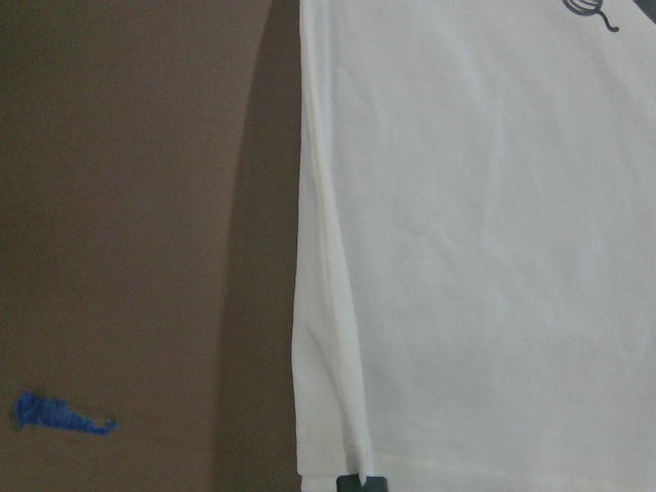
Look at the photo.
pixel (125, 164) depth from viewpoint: 196 millimeters
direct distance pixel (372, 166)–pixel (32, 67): 148 millimeters
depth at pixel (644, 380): 263 millimeters
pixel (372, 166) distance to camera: 227 millimeters
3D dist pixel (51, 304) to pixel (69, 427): 48 millimeters
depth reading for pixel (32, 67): 189 millimeters
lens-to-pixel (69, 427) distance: 182 millimeters
